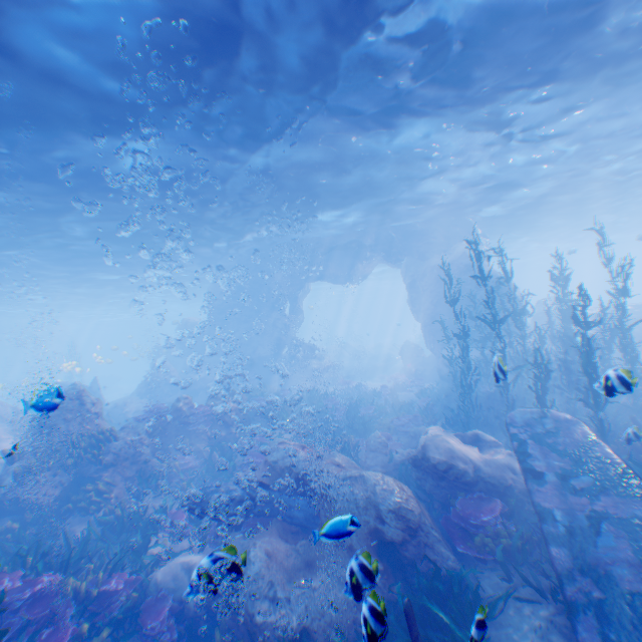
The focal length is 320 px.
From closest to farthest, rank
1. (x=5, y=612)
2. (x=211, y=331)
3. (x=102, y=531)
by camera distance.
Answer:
(x=5, y=612)
(x=102, y=531)
(x=211, y=331)

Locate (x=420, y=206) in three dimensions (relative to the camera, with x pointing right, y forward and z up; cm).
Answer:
(657, 2112, 756)

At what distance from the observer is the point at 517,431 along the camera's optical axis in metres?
8.42

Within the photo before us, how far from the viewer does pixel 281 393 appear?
18.7m

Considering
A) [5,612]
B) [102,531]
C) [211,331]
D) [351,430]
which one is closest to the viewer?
[5,612]

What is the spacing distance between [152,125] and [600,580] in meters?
15.3

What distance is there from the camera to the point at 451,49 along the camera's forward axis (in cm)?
880

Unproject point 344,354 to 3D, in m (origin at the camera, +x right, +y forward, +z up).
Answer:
(3.12, 42.50, -4.45)

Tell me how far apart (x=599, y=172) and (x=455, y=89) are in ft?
50.5

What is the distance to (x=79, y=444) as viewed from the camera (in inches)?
453

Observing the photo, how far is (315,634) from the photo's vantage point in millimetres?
6227

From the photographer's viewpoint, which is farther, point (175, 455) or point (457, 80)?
point (175, 455)

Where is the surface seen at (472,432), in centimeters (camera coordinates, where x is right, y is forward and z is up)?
(501, 1058, -369)

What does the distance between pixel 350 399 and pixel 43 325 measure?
50.6 m

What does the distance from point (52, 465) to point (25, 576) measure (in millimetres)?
4230

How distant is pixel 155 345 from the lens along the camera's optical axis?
3394 cm

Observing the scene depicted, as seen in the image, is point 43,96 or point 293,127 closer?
point 43,96

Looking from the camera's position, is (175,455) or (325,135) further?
(175,455)

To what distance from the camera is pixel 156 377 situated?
25562mm

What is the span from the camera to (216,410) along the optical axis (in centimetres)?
1492

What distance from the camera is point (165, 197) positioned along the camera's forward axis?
15.1 m

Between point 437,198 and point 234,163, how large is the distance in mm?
13014

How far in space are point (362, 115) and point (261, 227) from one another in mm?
11296
